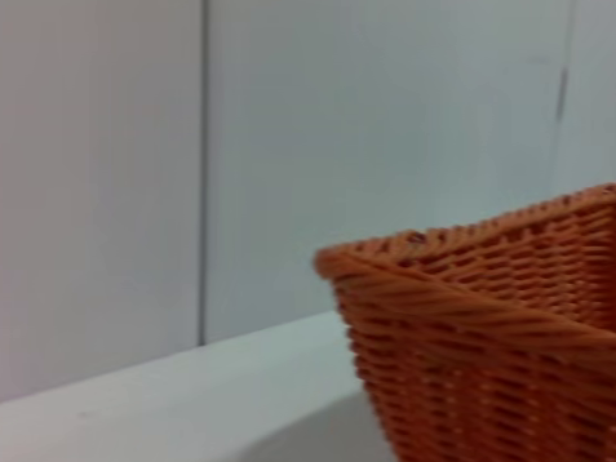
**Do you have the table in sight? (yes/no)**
yes

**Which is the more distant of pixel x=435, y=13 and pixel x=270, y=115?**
pixel x=435, y=13

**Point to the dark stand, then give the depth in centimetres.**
not in view

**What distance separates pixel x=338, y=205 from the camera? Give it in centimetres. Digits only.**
51.3

